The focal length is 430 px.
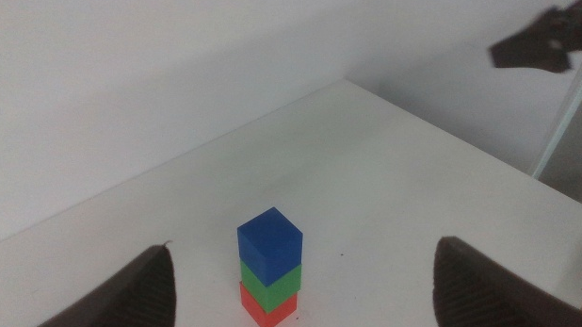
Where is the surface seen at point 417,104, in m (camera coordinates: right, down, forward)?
(0.309, -0.145, 1.041)

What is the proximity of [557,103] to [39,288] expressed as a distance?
2.934ft

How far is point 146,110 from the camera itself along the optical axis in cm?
67.3

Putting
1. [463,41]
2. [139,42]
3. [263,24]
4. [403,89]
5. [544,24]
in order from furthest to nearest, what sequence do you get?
[403,89] → [463,41] → [263,24] → [139,42] → [544,24]

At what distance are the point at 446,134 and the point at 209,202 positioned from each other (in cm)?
44.5

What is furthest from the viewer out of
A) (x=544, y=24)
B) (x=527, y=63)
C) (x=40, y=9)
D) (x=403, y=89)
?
(x=403, y=89)

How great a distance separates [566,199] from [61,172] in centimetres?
77.2

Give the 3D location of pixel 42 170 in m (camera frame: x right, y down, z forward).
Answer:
(-0.353, 0.009, 0.612)

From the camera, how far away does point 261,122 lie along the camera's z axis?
32.35 inches

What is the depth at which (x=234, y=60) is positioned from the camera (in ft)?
2.41

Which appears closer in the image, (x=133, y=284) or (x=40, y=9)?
(x=133, y=284)

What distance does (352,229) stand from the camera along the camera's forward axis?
2.056 ft

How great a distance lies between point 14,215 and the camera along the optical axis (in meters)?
0.62

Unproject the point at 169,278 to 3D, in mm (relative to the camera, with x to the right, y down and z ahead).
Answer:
(-32, 31, 114)

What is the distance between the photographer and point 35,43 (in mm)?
520

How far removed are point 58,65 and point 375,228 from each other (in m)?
0.48

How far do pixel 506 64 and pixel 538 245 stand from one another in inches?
13.25

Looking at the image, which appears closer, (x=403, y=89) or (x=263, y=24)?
(x=263, y=24)

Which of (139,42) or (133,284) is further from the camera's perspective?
(139,42)

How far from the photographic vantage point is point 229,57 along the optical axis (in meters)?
0.72

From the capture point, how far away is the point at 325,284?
562 mm

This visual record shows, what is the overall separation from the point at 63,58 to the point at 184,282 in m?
0.33

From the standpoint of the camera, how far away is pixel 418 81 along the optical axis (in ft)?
3.31
